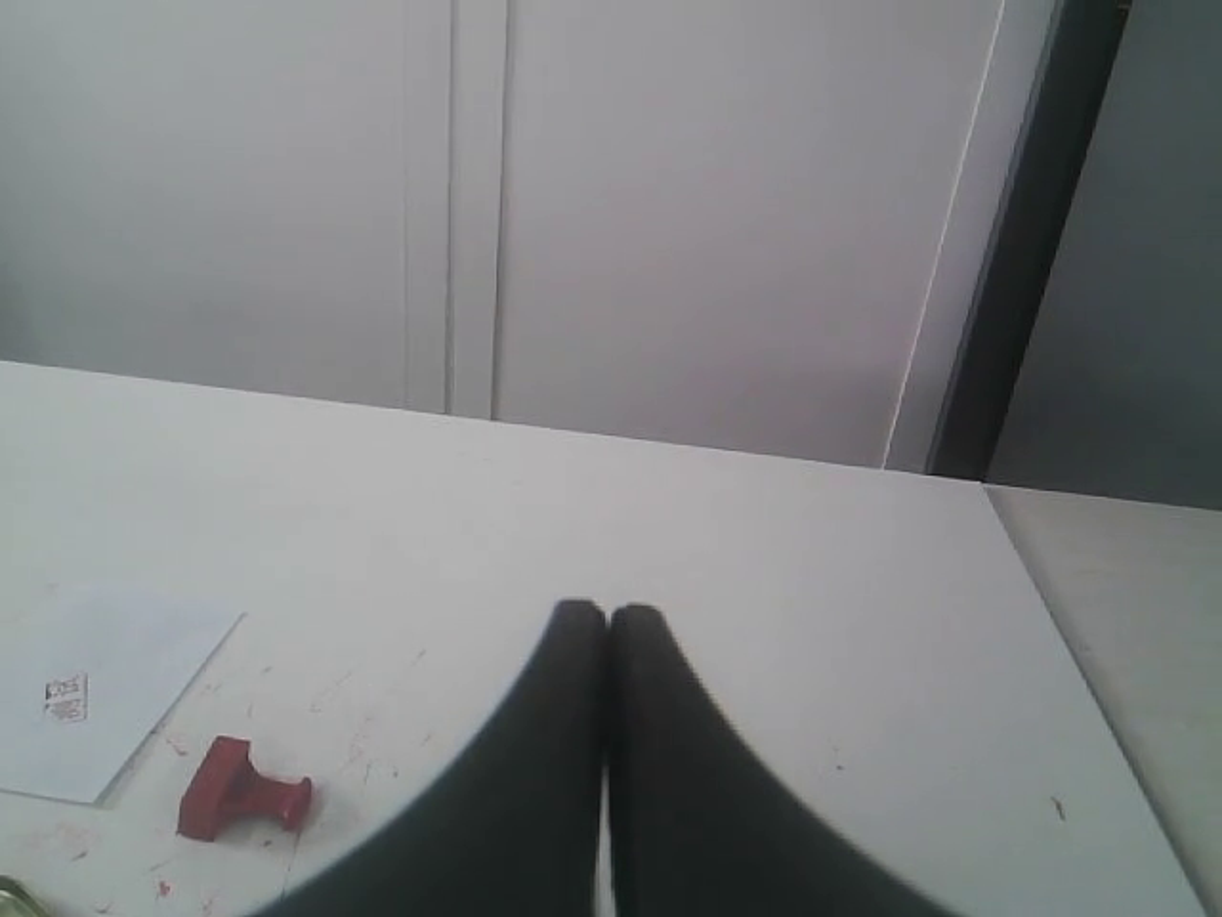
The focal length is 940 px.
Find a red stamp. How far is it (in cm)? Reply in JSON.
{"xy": [239, 791], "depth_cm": 44.8}
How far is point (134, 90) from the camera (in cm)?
111.1
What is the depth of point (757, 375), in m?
1.17
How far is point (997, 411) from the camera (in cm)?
111.7
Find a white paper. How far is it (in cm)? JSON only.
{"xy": [96, 713], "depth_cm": 50.3}
